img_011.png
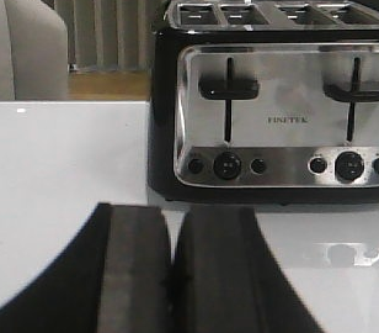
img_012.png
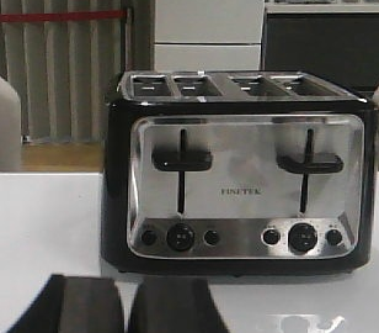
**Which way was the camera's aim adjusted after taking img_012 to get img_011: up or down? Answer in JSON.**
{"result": "down"}

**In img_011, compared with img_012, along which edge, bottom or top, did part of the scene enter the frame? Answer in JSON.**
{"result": "bottom"}

